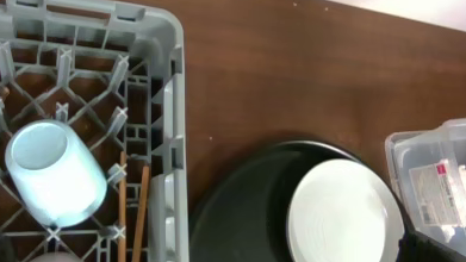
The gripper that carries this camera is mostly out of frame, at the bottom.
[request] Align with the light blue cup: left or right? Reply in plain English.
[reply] Hmm, left.
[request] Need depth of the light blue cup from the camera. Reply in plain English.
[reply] The light blue cup sits about 302 millimeters away.
